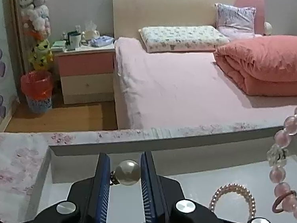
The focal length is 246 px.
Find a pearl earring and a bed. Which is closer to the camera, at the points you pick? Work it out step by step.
Pearl earring: at (127, 172), depth: about 12.1 cm
Bed: at (186, 87), depth: about 120.0 cm
Compare the depths: 12.1 < 120.0
Closer to the camera: pearl earring
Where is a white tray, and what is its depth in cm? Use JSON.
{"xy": [46, 178], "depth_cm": 23.1}
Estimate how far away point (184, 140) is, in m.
0.267
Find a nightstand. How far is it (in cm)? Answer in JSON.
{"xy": [84, 75], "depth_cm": 190.4}
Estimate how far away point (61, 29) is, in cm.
206.3
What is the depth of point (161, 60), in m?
1.568
